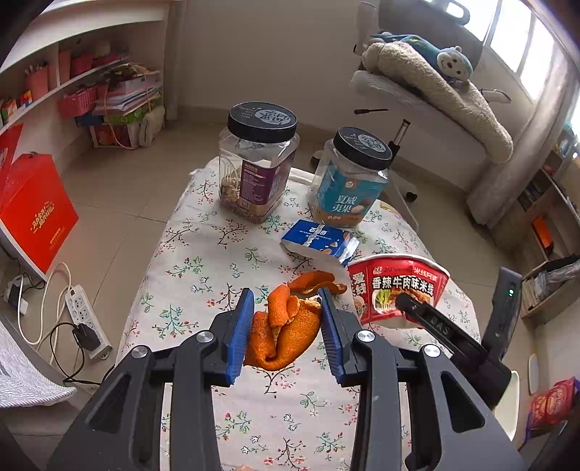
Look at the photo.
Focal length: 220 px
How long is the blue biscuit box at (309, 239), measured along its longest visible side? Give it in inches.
4.4 inches, roughly.
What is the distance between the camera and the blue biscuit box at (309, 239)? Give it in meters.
0.334 meters or so.
